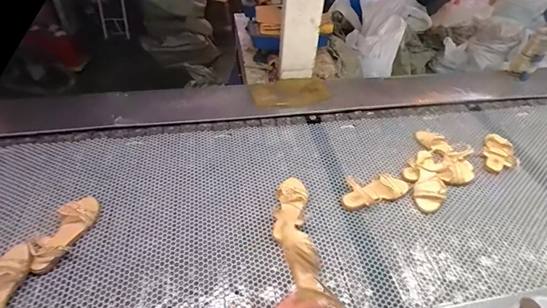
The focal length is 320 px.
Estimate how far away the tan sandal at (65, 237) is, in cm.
91.1
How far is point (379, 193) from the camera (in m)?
1.089
